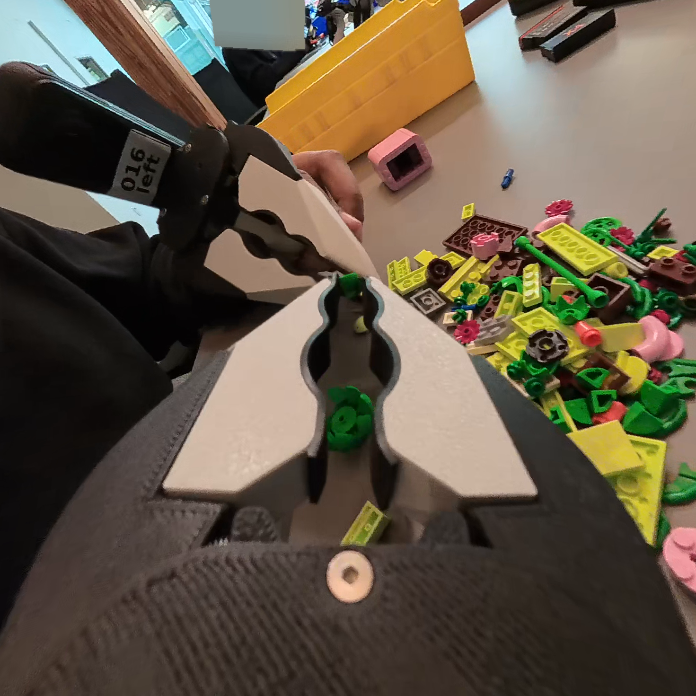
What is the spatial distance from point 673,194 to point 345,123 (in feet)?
1.209

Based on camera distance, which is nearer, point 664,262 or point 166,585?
point 166,585

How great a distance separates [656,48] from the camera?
26.9 centimetres

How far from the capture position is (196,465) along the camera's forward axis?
0.070m

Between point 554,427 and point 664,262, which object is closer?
point 554,427

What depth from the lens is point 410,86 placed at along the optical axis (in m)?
0.422

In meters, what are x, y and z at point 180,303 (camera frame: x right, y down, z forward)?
(-0.171, -0.048, 0.387)

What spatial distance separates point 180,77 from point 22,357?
5.949 feet

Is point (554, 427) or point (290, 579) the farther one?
point (554, 427)

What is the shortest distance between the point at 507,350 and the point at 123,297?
37.0 centimetres

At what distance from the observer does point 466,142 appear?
34.4 centimetres

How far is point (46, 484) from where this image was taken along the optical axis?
0.237 metres

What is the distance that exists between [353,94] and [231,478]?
481mm

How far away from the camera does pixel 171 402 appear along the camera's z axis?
0.270ft

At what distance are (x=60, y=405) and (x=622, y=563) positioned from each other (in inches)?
12.26

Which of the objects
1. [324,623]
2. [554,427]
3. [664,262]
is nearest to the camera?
[324,623]

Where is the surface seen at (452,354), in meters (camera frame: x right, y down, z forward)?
(0.026, 0.001, 0.095)

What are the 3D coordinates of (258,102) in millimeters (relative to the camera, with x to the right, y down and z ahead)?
(-545, -1505, 2180)

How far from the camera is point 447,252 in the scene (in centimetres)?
26.2

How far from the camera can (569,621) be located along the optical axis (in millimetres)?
49

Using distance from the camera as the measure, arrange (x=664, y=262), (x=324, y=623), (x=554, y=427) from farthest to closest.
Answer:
(x=664, y=262) → (x=554, y=427) → (x=324, y=623)

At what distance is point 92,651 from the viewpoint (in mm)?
47

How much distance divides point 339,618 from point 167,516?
0.031m
